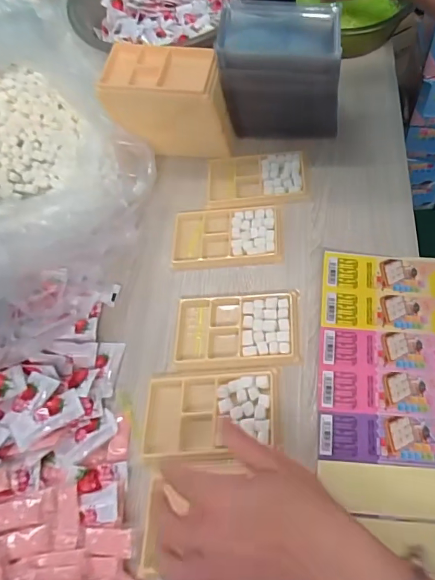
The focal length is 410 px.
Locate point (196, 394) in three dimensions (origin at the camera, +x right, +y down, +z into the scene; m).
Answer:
(-0.014, 0.099, 0.463)

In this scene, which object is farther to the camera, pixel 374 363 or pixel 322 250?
pixel 322 250

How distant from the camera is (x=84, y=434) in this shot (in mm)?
474

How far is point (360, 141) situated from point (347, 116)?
4.4 cm

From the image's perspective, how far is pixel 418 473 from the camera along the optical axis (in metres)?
0.385

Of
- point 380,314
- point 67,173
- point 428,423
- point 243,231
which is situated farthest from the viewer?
point 67,173

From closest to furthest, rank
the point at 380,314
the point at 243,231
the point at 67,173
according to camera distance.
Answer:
1. the point at 380,314
2. the point at 243,231
3. the point at 67,173

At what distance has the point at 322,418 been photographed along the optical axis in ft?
1.378

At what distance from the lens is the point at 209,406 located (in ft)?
1.489

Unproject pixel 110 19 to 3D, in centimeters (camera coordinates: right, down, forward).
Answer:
(-17.2, -44.2, 63.6)

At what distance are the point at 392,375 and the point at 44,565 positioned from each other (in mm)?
341

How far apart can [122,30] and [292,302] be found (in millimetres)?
493

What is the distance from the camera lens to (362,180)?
501 mm

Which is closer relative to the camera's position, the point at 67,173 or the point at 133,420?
the point at 133,420

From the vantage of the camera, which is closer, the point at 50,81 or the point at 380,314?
the point at 380,314

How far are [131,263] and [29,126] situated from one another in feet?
0.954

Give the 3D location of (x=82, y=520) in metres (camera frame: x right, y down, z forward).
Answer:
(-0.108, 0.192, 0.443)

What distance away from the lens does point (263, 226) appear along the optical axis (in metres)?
0.498

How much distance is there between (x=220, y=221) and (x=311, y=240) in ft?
0.394

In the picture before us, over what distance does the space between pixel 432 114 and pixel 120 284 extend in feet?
2.275

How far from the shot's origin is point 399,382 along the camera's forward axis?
411mm

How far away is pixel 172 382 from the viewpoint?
476 mm

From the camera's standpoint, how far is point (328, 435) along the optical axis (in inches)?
16.26
